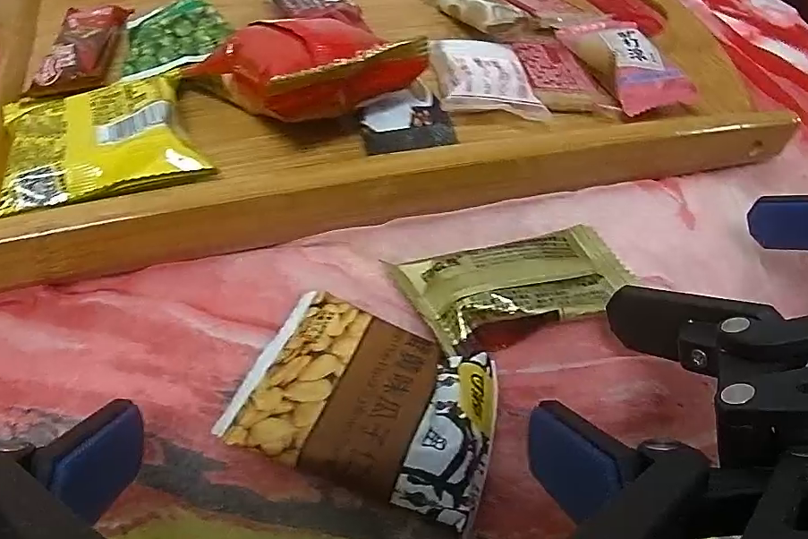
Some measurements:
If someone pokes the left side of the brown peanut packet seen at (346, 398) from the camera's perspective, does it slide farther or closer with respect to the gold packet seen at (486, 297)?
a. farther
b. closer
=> b. closer
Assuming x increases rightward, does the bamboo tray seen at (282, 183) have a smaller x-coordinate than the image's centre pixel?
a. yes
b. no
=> a. yes
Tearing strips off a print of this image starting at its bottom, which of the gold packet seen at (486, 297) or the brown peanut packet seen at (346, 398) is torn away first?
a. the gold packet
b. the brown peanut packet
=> b. the brown peanut packet
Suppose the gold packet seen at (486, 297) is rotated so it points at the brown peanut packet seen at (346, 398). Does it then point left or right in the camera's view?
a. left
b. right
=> a. left
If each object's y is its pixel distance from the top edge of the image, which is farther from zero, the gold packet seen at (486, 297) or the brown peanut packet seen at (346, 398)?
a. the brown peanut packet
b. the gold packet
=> a. the brown peanut packet
